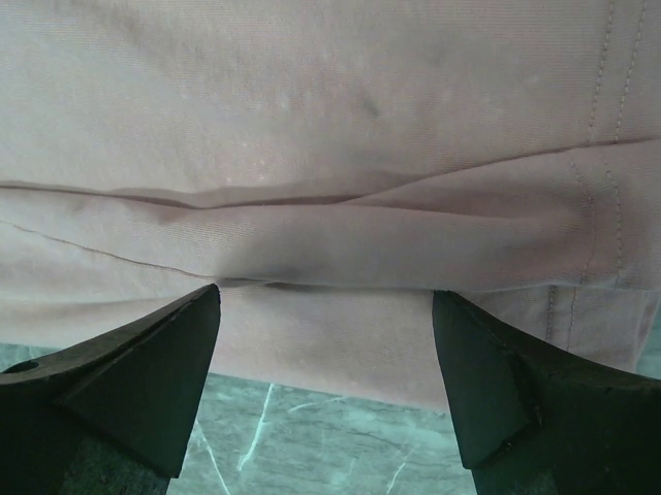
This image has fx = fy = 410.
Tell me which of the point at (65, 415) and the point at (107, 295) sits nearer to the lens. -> The point at (65, 415)
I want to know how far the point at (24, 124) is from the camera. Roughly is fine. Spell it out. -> One hundred sixty-eight millimetres
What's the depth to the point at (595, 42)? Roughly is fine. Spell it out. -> One hundred three millimetres
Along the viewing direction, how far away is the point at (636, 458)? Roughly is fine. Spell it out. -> Fifty-one millimetres
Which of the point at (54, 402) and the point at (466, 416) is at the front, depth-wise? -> The point at (54, 402)
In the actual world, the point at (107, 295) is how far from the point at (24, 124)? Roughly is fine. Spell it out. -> Eighty-two millimetres
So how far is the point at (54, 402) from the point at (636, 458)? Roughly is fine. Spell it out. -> Eighty-four millimetres
